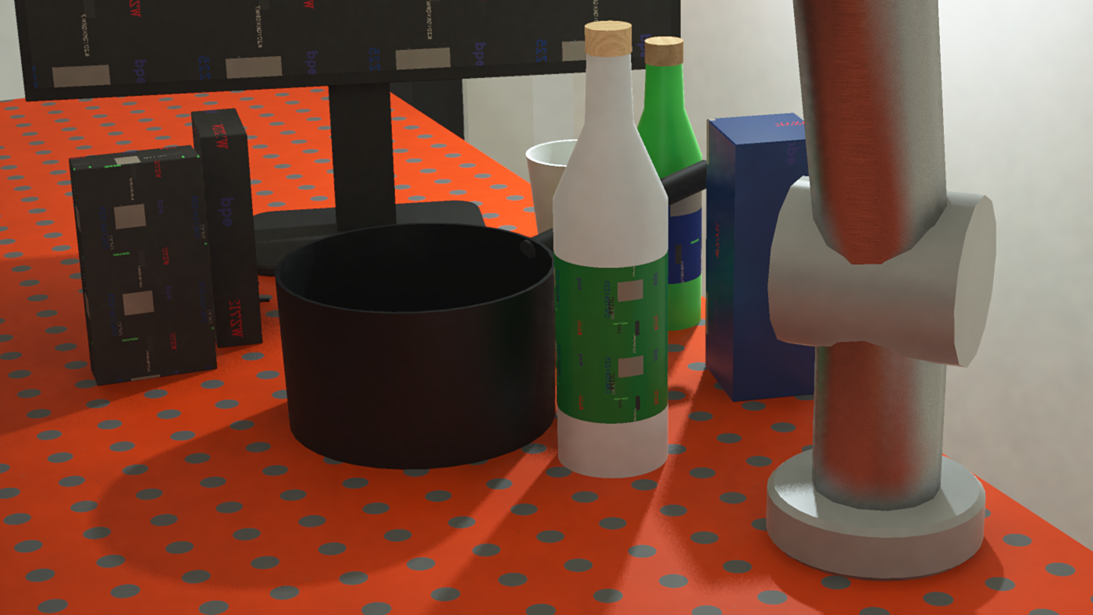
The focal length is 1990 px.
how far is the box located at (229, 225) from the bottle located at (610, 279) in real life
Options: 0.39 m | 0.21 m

0.39 m

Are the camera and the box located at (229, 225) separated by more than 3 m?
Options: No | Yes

No

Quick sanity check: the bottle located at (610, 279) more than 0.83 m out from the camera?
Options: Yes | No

Yes

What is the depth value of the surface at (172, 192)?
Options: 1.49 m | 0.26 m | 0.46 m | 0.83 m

1.49 m

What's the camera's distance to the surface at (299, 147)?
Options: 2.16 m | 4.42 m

2.16 m

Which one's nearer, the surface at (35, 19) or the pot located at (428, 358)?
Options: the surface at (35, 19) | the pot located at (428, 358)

the pot located at (428, 358)

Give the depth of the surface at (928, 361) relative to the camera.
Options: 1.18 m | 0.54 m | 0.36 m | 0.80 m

1.18 m

